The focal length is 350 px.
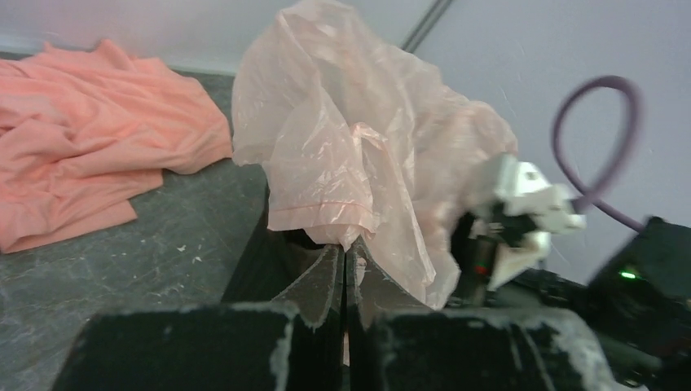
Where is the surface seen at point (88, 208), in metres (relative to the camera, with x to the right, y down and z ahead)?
(-0.317, 0.014, 0.420)

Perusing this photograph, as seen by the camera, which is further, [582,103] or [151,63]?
[582,103]

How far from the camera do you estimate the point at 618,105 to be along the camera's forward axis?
614mm

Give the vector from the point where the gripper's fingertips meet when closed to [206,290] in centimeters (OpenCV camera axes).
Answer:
(-18.2, 10.1, 29.8)

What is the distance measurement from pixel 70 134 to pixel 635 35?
2.840ft

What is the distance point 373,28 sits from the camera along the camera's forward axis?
80.7cm

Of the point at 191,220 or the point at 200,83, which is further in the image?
the point at 200,83

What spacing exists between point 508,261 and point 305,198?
0.150m

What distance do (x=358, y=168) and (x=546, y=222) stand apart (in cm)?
12.0

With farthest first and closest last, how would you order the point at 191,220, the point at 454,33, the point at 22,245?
the point at 454,33 → the point at 191,220 → the point at 22,245

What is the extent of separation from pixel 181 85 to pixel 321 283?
2.027ft

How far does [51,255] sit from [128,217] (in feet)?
0.281

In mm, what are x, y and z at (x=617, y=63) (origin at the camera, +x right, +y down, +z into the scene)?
(464, -232, 608)

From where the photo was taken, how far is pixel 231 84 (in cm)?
68.8

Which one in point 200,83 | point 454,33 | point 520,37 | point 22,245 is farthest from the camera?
point 454,33

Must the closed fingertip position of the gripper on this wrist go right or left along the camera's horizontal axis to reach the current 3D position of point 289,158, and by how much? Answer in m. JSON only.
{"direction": "left", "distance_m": 0.024}

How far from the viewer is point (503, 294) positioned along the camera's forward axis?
0.773 feet

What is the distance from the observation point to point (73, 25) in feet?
1.732

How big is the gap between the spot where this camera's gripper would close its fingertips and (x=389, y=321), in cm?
11.7

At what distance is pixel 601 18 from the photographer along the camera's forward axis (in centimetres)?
61.6

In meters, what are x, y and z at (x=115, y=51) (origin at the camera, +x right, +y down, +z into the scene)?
(-0.379, -0.233, 0.559)

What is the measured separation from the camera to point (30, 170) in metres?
0.397

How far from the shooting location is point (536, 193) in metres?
0.196

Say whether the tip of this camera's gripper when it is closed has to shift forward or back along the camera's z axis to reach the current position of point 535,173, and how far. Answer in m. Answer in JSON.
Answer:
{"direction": "forward", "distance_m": 0.060}

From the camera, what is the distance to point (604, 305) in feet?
0.729

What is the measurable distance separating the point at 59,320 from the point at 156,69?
1.372ft
